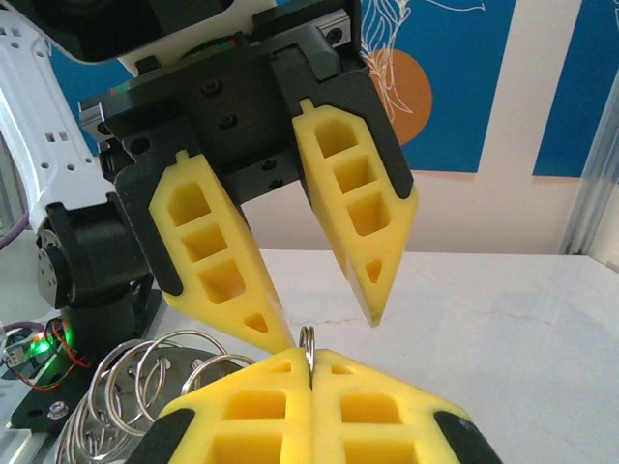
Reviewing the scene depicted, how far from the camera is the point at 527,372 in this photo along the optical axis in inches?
15.44

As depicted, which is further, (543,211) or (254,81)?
(543,211)

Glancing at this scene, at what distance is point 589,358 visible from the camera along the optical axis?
0.42m

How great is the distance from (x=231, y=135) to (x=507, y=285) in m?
0.55

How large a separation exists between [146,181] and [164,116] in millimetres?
22

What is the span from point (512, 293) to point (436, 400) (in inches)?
21.62

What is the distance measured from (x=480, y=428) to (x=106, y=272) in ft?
1.13

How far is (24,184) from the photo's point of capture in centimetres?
30.6

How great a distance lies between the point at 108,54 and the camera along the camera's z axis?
9.1 cm

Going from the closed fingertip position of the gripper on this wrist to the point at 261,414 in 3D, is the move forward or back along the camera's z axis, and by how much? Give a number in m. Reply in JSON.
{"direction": "back", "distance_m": 0.021}

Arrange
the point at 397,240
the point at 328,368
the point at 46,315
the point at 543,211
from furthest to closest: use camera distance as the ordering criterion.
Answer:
the point at 543,211, the point at 46,315, the point at 397,240, the point at 328,368

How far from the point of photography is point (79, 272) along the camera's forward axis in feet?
0.98

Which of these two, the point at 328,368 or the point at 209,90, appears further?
the point at 209,90

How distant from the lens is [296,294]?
506 millimetres

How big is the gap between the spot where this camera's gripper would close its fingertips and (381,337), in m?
0.36

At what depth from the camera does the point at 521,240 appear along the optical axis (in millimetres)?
747

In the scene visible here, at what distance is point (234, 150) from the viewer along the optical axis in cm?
14.2

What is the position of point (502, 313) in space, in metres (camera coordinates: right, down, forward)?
(0.254, 0.106, 0.492)

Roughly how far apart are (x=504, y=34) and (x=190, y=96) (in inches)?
25.65

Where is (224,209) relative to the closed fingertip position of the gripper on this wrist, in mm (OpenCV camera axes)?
(-24, -40, 12)

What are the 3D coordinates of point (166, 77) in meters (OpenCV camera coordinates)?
(-0.042, -0.046, 0.113)

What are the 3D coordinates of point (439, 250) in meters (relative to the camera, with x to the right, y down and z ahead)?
(0.257, 0.037, 0.740)

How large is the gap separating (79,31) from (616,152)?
2.740ft

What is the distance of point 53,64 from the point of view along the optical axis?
0.58 meters

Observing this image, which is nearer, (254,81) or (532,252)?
(254,81)

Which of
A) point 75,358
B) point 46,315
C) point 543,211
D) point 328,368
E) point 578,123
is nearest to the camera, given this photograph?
point 328,368

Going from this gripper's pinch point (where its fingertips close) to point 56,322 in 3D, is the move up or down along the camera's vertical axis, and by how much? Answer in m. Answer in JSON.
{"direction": "down", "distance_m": 0.051}
